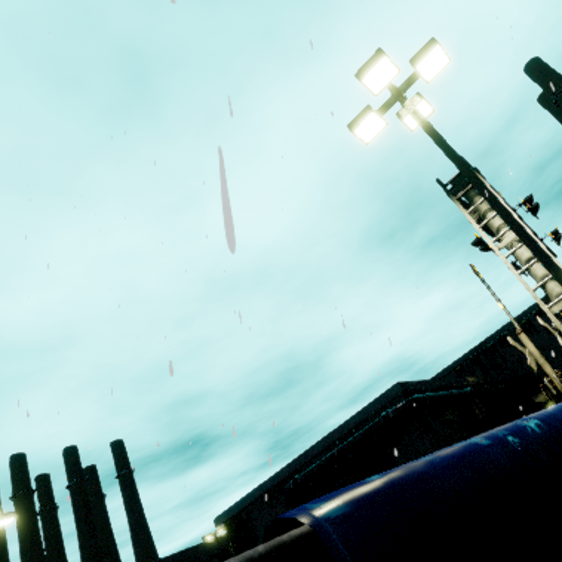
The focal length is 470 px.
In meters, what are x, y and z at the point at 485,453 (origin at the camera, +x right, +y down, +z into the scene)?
(0.82, 0.68, 1.83)

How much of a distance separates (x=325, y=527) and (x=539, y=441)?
1892 millimetres

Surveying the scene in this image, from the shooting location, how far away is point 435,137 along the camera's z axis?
889 cm

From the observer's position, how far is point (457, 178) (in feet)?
37.4

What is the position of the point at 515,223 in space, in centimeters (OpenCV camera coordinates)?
(403, -100, 768)

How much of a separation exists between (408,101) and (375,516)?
31.5ft

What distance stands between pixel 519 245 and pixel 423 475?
994cm

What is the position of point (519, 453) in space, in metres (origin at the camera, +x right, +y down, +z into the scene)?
(1.09, 0.78, 2.06)

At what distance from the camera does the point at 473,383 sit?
45475 millimetres

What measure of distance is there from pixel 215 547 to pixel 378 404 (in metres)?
59.8

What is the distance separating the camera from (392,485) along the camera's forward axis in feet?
4.21

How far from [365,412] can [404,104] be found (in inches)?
1153

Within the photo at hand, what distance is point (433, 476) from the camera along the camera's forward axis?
1437 millimetres

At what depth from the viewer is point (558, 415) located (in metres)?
3.09

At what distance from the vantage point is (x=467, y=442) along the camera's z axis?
6.20ft

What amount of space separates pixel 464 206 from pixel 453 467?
436 inches

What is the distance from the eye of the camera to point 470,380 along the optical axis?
45.4 meters

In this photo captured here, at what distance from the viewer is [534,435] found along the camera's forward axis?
241cm
